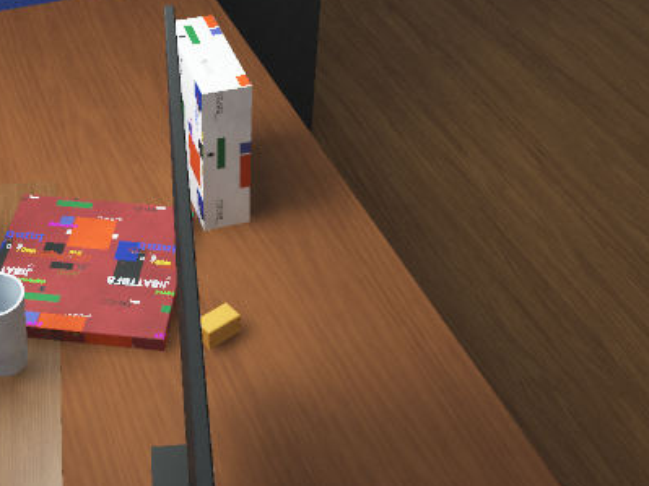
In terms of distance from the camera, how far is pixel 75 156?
136.5 centimetres

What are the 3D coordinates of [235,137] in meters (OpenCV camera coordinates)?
(-0.108, -0.128, 1.185)

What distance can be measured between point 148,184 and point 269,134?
0.669 feet

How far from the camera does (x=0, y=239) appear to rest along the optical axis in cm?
123.0

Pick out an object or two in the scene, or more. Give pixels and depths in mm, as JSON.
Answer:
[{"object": "block", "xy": [220, 325], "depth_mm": 1113}, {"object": "box", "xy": [215, 124], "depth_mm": 1161}]

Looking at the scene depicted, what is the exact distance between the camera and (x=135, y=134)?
141.2 centimetres

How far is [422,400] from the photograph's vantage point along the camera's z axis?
1.094 meters

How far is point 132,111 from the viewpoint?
57.20 inches

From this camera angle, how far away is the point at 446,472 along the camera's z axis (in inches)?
40.51

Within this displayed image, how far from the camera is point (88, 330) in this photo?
43.41 inches

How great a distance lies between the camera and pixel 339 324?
1167mm

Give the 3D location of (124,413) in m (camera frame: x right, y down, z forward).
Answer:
(-0.214, 0.183, 1.049)
